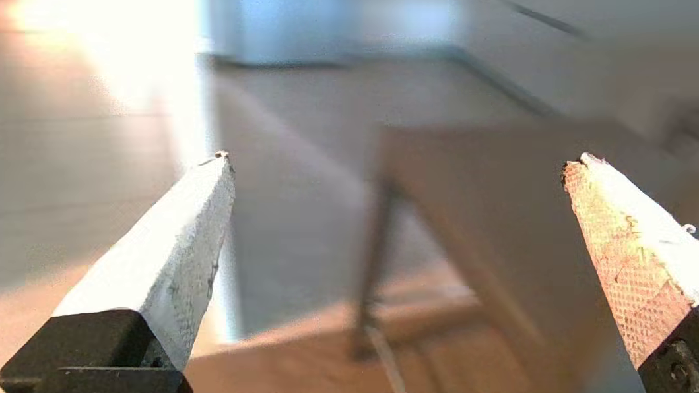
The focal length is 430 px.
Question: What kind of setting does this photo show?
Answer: It looks like an indoor room with a brown and grey floor and bright light coming in at the upper left.

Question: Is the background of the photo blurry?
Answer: Yes, everything behind the gripper's fingers is blurred.

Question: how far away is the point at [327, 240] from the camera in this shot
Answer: 122.8 cm

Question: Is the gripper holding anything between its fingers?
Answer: No, nothing is held.

